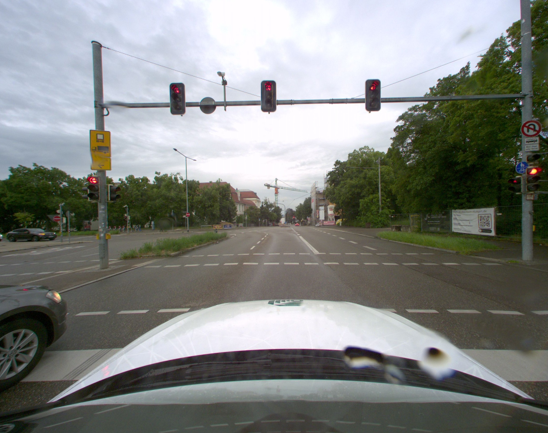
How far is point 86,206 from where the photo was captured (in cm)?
4635

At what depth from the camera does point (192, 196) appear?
59.5 meters

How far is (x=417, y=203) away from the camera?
1790 cm

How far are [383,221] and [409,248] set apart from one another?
75.1ft

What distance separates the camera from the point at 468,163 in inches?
473

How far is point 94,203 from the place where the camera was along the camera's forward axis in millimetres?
50589

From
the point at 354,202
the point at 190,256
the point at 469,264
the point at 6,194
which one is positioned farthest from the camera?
the point at 6,194

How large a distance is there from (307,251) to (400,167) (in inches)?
497

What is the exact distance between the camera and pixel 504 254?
8307 millimetres

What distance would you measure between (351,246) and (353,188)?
27.2 m

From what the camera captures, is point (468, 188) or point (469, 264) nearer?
point (469, 264)

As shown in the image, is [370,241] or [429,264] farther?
[370,241]

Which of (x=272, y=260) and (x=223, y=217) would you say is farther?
(x=223, y=217)

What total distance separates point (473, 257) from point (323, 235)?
12.4 m

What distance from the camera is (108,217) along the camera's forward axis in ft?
171

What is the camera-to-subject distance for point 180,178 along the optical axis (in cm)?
5397

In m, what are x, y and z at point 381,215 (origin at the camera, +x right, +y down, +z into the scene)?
(16.72, -0.11, 32.62)

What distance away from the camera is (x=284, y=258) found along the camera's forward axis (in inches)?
326

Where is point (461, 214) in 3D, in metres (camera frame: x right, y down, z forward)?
(13.84, -0.15, 15.31)

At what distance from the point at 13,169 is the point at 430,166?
67000 mm

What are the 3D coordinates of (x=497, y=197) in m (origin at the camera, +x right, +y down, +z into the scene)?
(15.76, -1.32, 14.53)

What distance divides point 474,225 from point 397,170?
7785mm

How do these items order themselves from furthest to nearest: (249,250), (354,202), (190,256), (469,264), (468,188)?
(354,202) → (468,188) → (249,250) → (190,256) → (469,264)
